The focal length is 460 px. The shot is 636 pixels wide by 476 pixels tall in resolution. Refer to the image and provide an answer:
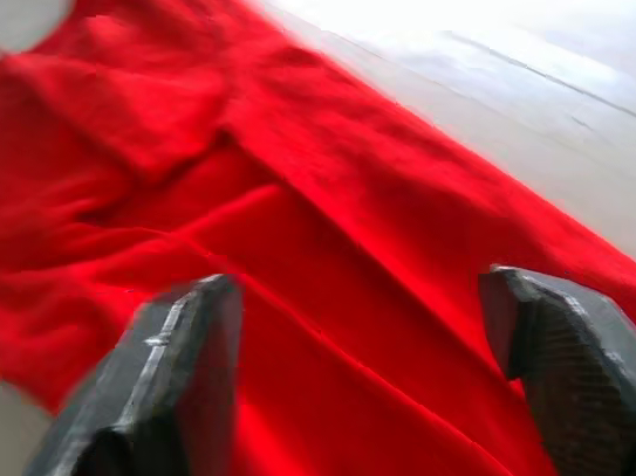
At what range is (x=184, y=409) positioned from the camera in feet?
0.202

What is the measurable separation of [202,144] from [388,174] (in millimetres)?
90

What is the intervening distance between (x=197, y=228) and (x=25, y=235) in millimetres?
80

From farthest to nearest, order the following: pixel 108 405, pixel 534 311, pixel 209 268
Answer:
pixel 209 268
pixel 534 311
pixel 108 405

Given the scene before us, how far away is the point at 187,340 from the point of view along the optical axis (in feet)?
0.224

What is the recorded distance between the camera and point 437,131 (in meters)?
0.197

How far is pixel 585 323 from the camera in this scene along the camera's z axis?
6.8 centimetres

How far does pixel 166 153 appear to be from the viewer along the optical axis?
0.210 m

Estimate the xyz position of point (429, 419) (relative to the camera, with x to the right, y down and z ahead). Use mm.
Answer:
(31, 50, 127)

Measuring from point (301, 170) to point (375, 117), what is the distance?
0.149 feet

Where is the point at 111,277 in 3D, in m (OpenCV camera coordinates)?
(-0.082, 0.016, 0.183)

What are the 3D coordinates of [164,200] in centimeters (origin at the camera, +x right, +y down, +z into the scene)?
(-6.9, -1.7, 20.7)

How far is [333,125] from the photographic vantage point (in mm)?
212

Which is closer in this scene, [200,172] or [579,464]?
[579,464]

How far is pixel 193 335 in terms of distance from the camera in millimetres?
70

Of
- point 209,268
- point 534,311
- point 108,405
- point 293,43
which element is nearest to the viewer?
point 108,405

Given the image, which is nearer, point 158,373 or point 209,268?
point 158,373

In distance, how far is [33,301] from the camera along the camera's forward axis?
0.590 ft

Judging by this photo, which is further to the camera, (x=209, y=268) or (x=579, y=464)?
(x=209, y=268)

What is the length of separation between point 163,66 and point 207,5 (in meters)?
0.058

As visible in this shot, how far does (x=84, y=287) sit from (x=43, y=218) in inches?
1.93

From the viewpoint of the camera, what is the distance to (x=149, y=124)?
8.59 inches

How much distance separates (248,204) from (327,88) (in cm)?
8.0
